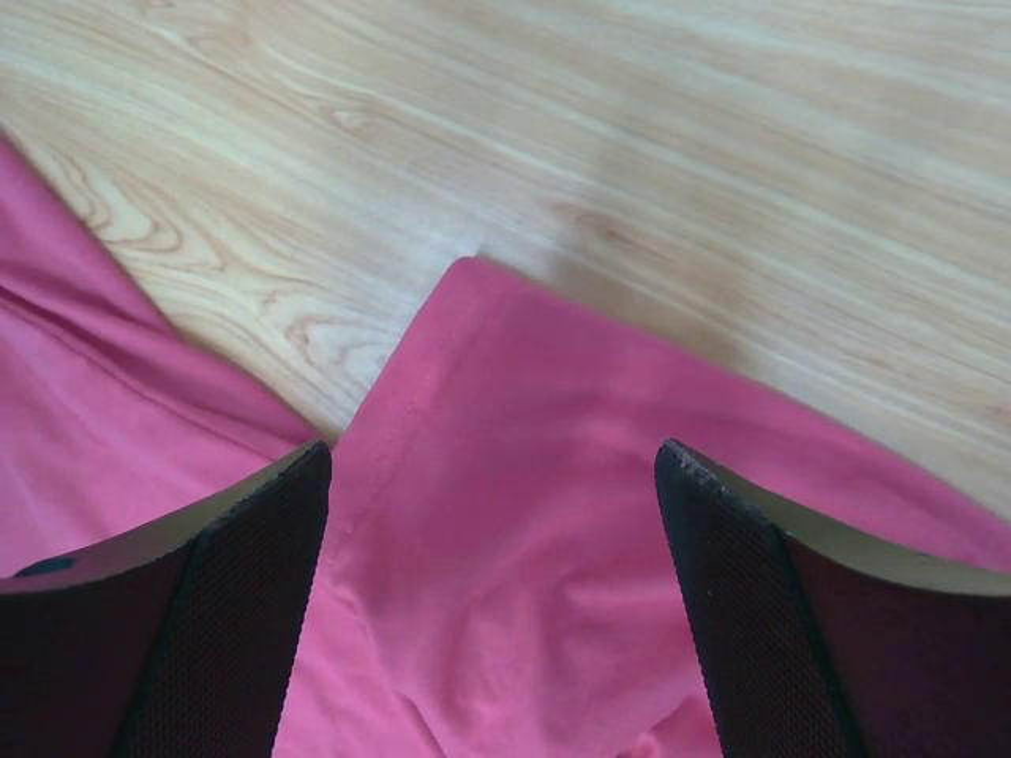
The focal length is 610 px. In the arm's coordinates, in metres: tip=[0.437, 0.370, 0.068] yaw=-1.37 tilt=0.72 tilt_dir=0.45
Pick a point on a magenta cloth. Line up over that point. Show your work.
Magenta cloth: at (496, 615)
Spot straight below the gripper: (524, 419)
Gap right in the picture: about -0.004 m
Gap up in the picture: about -0.053 m
Picture right, in the arm's axes = (cos(yaw), sin(yaw)) = (cos(-1.37), sin(-1.37)) = (0.199, -0.980)
Picture up, in the arm's axes = (-sin(yaw), cos(yaw)) = (0.980, 0.199)
Move = gap right * picture right + gap up * picture up = -0.004 * (0.199, -0.980) + (-0.053) * (0.980, 0.199) = (-0.053, -0.007) m
New position = tip + move = (0.437, 0.370) + (-0.053, -0.007) = (0.384, 0.363) m
Length of the move = sqrt((-0.053)^2 + (-0.007)^2) = 0.053 m
Lined up before the move (within 0.02 m)? 0.053 >= 0.02, so no
